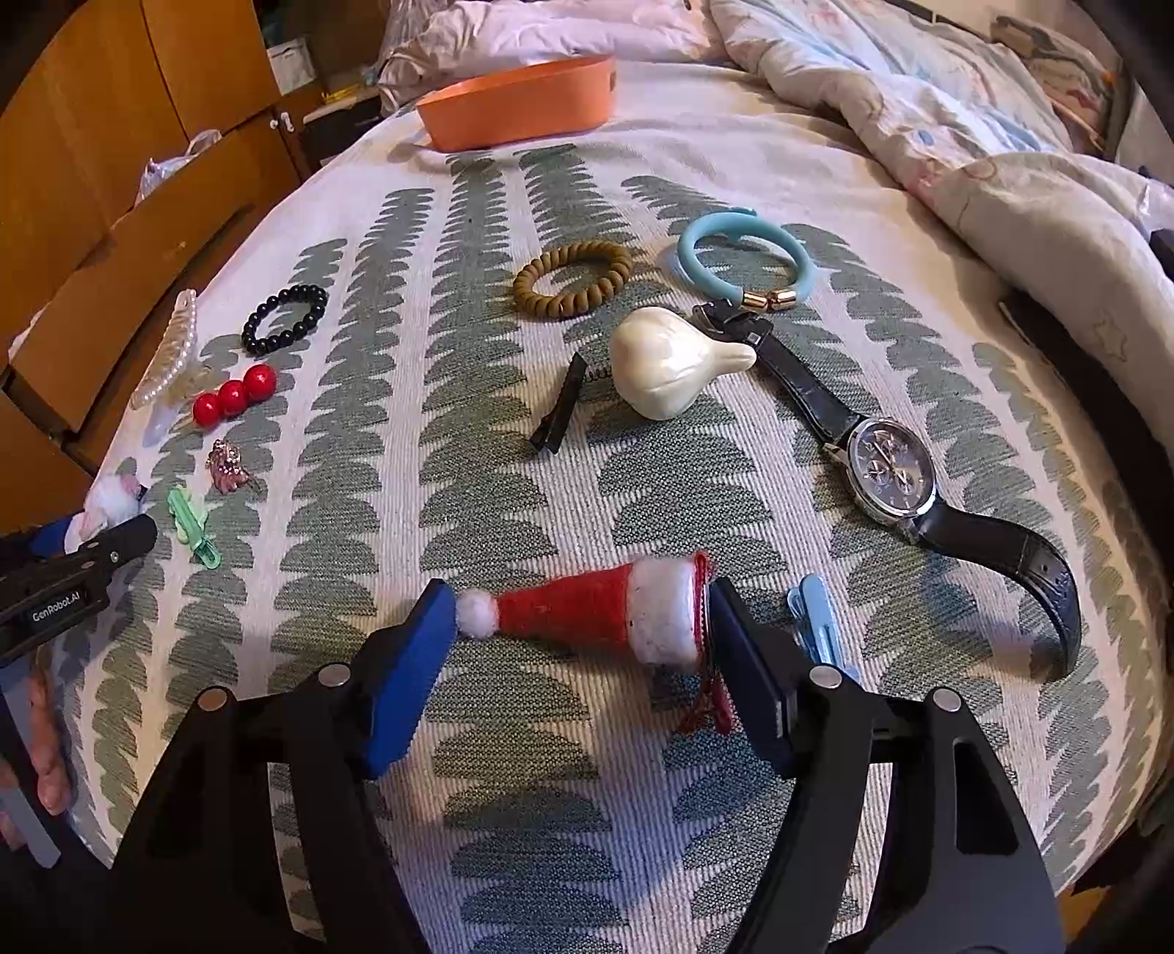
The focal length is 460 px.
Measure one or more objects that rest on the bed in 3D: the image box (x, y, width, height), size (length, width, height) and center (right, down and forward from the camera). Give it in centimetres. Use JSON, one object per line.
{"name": "white garlic bulb", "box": [609, 306, 147, 114], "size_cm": [4.0, 2.3, 4.2], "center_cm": [2.7, -2.8, 13.4]}

